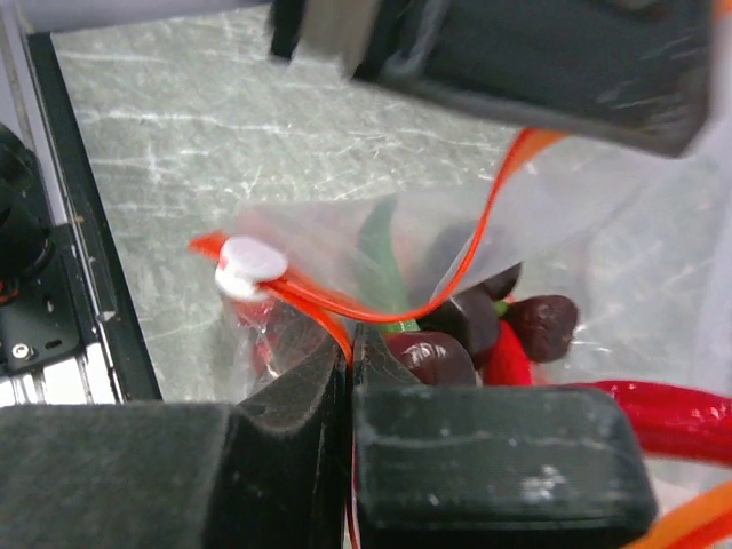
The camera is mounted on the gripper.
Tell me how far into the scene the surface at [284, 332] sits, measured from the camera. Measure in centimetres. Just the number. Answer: 31.3
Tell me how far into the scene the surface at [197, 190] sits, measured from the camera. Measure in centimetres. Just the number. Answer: 42.1
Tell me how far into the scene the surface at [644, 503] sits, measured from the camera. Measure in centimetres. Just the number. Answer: 2.9
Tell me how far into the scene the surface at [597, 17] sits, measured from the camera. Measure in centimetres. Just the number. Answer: 7.7
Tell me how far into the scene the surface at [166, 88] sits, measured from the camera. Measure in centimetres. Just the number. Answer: 46.4
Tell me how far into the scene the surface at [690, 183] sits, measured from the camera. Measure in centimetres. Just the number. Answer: 55.9
